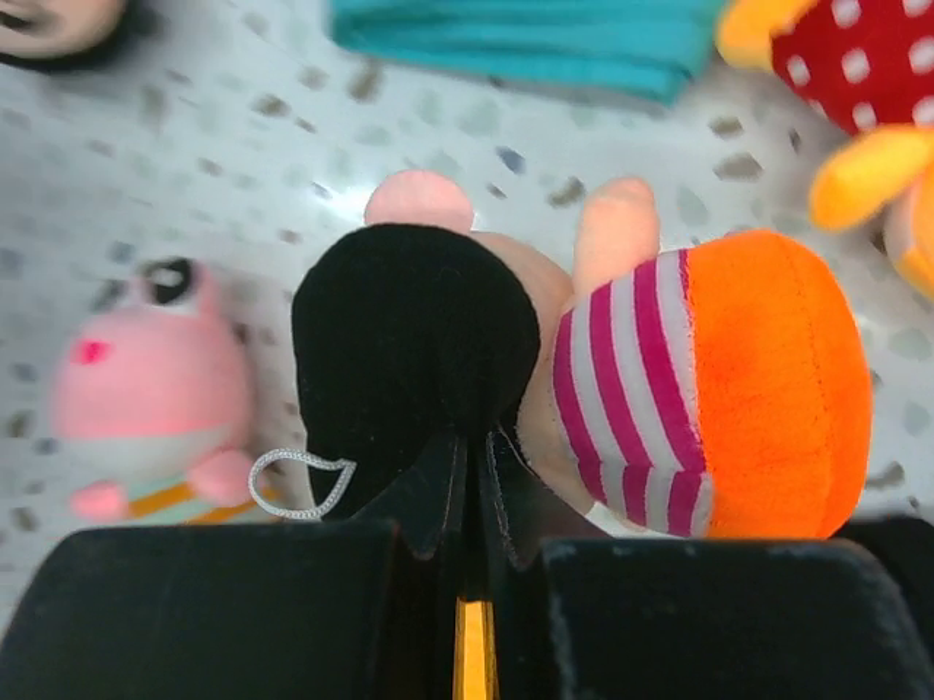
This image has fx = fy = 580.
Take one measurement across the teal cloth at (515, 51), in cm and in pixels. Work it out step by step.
True span ≈ 17.7 cm
Edges: (355, 51), (712, 51)
Apparent span = 712 − 355 = 357 px
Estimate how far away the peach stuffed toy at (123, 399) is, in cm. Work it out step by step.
True span ≈ 10.0 cm
Edges: (53, 408), (250, 385)
Apparent span = √((250 − 53)² + (408 − 385)²) = 198 px
Depth = focal length × true span / apparent span = 580 × 10.0 / 198 = 29.3 cm
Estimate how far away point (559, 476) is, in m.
0.148
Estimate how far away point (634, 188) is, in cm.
15.4
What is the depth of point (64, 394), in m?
0.285
